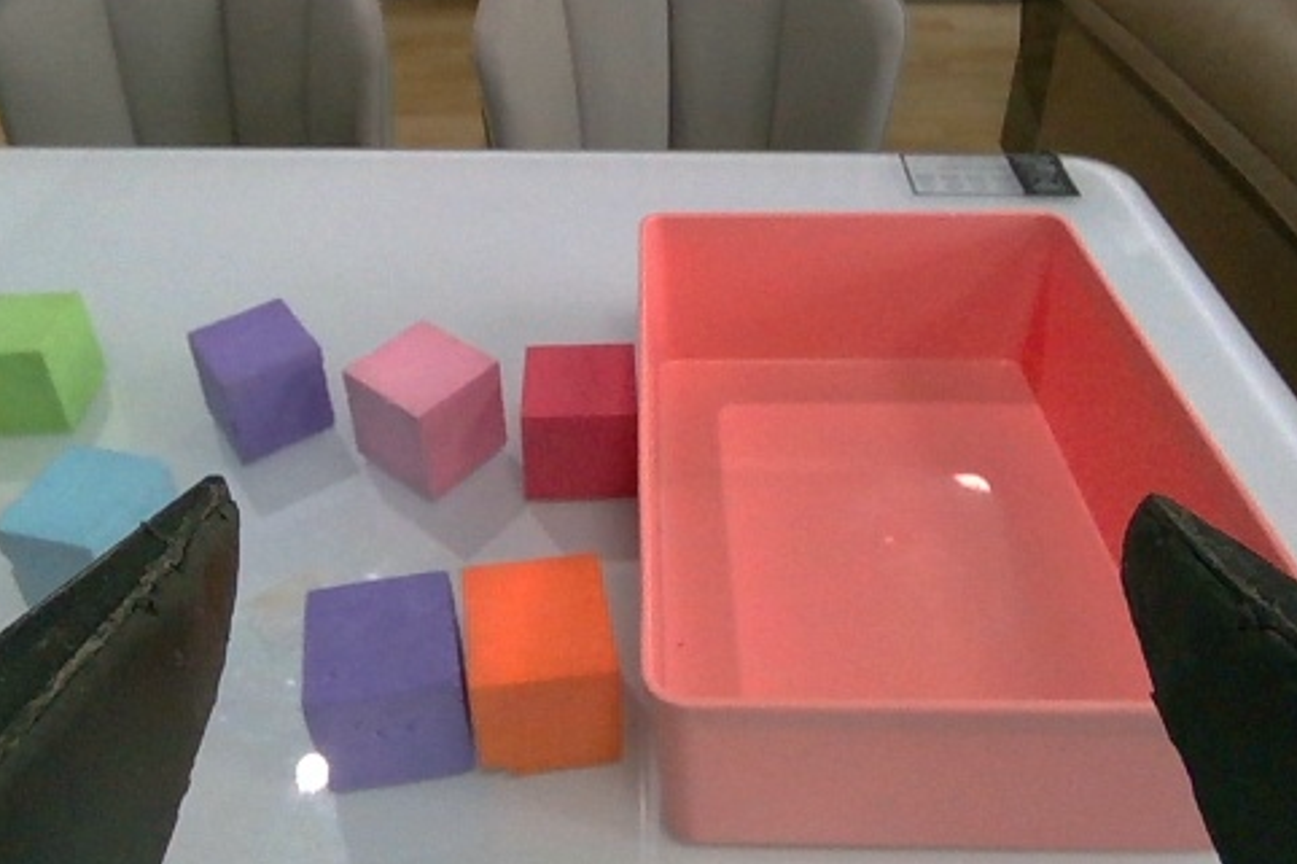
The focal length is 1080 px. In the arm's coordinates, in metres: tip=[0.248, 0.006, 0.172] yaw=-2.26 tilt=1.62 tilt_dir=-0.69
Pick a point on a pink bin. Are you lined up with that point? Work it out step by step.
Pink bin: pixel (916, 787)
Going straight down, the gripper lands: below the picture
Error right in the picture: about 0.101 m
Error up in the picture: about 0.181 m
Picture right, in the arm's axes = (cos(yaw), sin(yaw)) = (cos(-2.26), sin(-2.26)) = (-0.636, -0.772)
Picture up, in the arm's axes = (-sin(yaw), cos(yaw)) = (0.772, -0.636)
Move = error right * picture right + error up * picture up = 0.101 * (-0.636, -0.772) + 0.181 * (0.772, -0.636) = (0.075, -0.193) m
New position = tip + move = (0.248, 0.006) + (0.075, -0.193) = (0.323, -0.187) m
Length of the move = sqrt(0.075^2 + (-0.193)^2) = 0.207 m
Lined up (within 0.02 m)? 0.207 >= 0.02, so no
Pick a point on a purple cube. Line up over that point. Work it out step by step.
Purple cube: pixel (383, 679)
Going straight down, the gripper lands: below the picture
Error right in the picture: about -0.098 m
Error up in the picture: about 0.221 m
Picture right, in the arm's axes = (cos(yaw), sin(yaw)) = (cos(-2.26), sin(-2.26)) = (-0.636, -0.772)
Picture up, in the arm's axes = (-sin(yaw), cos(yaw)) = (0.772, -0.636)
Move = error right * picture right + error up * picture up = -0.098 * (-0.636, -0.772) + 0.221 * (0.772, -0.636) = (0.233, -0.065) m
New position = tip + move = (0.248, 0.006) + (0.233, -0.065) = (0.481, -0.059) m
Length of the move = sqrt(0.233^2 + (-0.065)^2) = 0.242 m
Already lined up (within 0.02 m)? 0.242 >= 0.02, so no
